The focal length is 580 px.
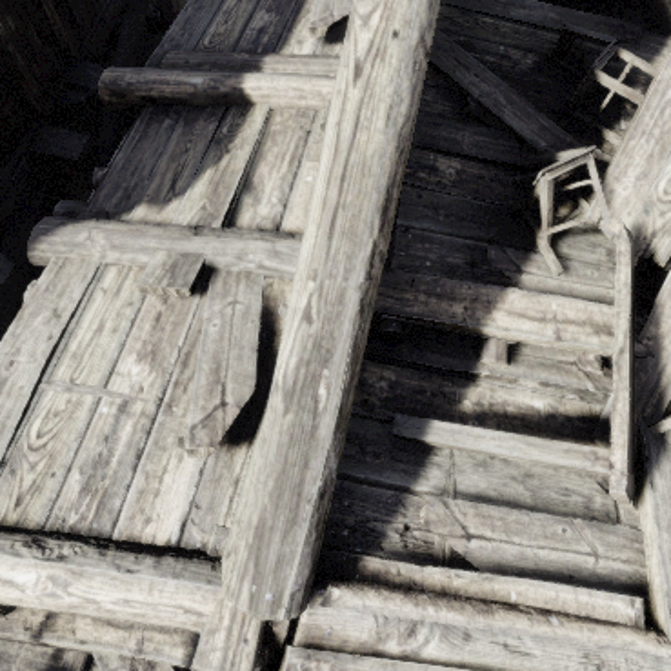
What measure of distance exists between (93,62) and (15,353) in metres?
5.89

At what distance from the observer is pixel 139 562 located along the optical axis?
145 inches

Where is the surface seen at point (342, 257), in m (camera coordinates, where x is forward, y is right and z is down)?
(2.95, 0.05, -0.41)

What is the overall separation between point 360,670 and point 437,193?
3210mm

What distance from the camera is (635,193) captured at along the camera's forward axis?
423cm

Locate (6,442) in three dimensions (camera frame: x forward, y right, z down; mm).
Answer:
(4186, -2096, 647)

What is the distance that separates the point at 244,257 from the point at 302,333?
1.64 meters

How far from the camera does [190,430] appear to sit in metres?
3.81

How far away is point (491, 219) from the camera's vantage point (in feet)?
14.8

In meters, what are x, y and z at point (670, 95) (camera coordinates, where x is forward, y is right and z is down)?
(4.26, 2.74, -1.96)

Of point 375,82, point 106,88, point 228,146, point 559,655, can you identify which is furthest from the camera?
point 106,88

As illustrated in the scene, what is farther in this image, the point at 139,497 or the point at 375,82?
the point at 139,497

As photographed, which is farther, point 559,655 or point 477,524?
point 477,524

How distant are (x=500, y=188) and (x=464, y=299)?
1.15m

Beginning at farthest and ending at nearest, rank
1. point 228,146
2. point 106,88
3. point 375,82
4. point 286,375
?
point 106,88
point 228,146
point 286,375
point 375,82

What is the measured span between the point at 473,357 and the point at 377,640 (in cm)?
185

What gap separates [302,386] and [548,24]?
4.84 metres

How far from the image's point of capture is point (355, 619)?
3.41 meters

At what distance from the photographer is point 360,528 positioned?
381 centimetres

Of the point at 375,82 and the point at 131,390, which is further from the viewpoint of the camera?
the point at 131,390

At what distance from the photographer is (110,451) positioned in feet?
13.5

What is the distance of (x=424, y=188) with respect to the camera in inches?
180

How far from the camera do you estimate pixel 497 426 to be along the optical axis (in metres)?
4.08
